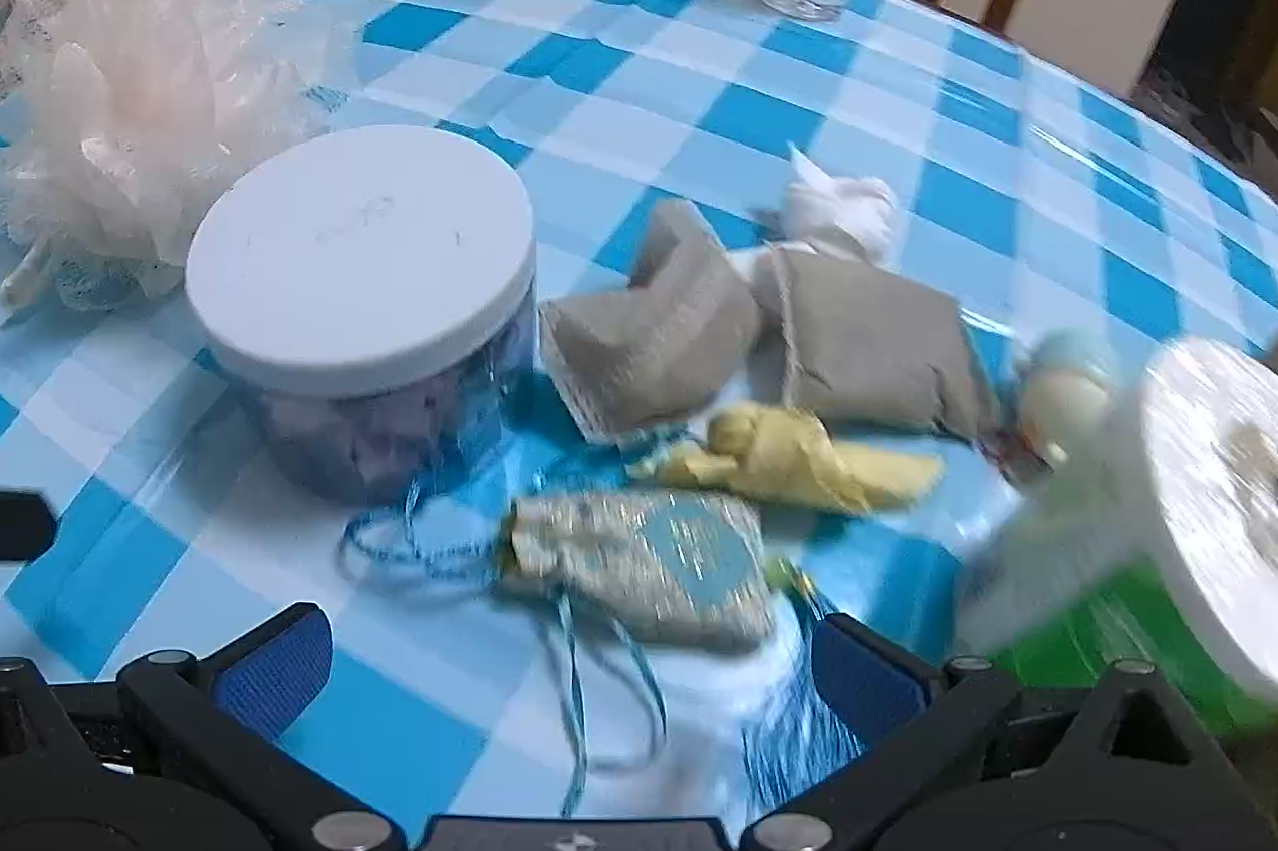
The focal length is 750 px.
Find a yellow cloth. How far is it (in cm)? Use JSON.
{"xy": [802, 459], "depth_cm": 19.9}
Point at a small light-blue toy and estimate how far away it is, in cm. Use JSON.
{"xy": [1065, 379], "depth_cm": 20.9}
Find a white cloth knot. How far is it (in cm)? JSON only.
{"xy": [836, 205], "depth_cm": 25.3}
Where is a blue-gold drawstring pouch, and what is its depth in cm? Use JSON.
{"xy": [653, 573], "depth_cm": 18.5}
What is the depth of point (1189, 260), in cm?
31.3
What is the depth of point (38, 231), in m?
0.218
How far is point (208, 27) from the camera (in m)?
0.208
